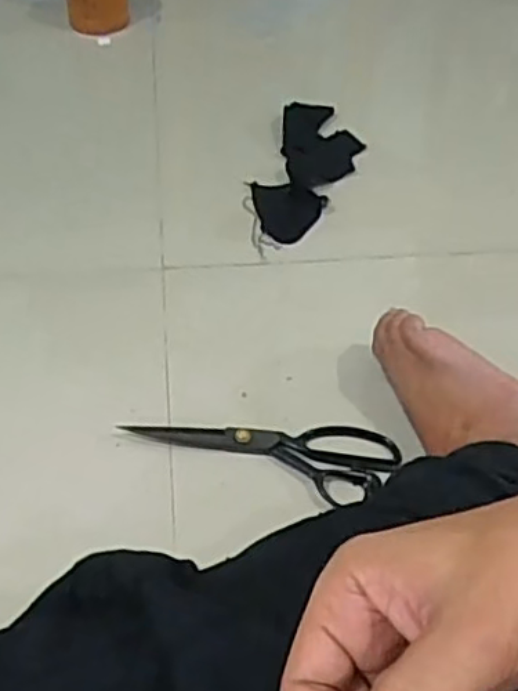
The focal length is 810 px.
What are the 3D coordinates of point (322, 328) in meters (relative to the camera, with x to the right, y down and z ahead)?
(0.058, -0.015, 0.759)

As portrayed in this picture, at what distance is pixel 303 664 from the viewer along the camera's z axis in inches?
10.81

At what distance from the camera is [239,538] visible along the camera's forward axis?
61.9 centimetres

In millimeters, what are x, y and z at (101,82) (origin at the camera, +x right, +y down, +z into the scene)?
(-202, -333, 1047)

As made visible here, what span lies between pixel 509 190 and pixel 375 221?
2.931 ft

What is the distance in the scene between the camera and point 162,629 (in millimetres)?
400

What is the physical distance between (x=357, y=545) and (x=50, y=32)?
0.965 metres

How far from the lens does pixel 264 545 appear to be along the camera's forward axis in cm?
50.8

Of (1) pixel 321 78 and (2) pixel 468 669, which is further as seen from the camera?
(1) pixel 321 78

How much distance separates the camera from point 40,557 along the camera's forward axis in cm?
59.7

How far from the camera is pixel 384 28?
1.255 metres

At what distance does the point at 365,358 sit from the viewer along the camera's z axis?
0.726 metres

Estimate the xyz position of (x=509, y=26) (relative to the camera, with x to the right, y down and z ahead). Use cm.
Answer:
(36.8, -46.7, 125.6)

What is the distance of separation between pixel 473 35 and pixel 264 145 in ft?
1.737

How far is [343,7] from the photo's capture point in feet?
3.958

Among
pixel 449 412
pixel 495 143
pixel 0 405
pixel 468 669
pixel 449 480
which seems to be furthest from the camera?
pixel 495 143

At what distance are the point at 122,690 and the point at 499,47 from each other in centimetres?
119.5

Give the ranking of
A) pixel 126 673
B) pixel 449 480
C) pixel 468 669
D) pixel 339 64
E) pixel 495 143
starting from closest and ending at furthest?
pixel 468 669 → pixel 126 673 → pixel 449 480 → pixel 339 64 → pixel 495 143

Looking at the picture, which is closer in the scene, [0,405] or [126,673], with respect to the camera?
[126,673]

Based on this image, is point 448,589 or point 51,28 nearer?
point 448,589

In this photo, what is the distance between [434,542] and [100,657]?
21.5cm

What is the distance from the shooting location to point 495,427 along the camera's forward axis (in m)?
0.596

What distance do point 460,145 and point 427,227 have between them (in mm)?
741
